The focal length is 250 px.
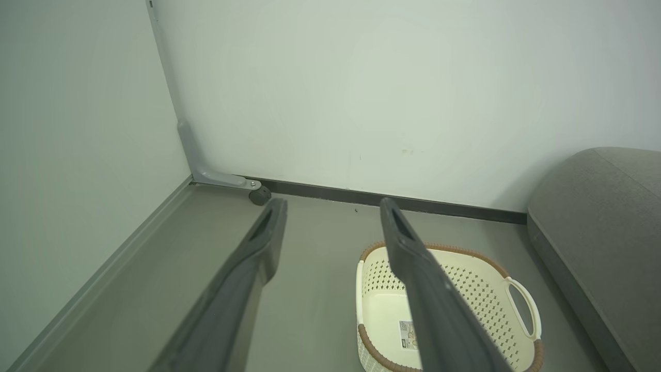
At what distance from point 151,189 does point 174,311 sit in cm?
29.8

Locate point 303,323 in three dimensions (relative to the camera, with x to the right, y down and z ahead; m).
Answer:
(-0.058, 0.266, 0.520)

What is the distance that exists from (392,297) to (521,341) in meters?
0.245

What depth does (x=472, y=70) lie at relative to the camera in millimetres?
554

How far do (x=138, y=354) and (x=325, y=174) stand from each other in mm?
598

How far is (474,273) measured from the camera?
528 millimetres

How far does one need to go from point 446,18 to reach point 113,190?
77.4 cm

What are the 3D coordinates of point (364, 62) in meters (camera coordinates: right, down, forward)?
(0.076, -0.309, 0.571)

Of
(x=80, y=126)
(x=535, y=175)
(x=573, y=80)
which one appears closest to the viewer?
(x=80, y=126)

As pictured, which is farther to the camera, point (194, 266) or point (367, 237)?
point (367, 237)

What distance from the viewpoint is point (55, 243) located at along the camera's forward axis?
1.306 ft

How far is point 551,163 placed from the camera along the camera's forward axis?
668 millimetres

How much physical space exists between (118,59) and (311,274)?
607 millimetres

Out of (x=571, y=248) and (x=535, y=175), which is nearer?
(x=571, y=248)

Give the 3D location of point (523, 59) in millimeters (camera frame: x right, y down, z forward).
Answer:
(419, -301, 526)

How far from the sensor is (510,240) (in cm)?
75.1

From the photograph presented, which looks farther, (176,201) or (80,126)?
(176,201)

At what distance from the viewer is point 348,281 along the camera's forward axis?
23.81 inches

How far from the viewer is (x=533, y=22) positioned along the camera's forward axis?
18.97 inches

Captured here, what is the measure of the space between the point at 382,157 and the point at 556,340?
1.950 ft

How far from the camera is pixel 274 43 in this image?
566 mm

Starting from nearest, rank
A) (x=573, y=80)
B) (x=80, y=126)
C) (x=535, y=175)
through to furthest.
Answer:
(x=80, y=126) < (x=573, y=80) < (x=535, y=175)

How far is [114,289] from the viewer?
0.533 metres
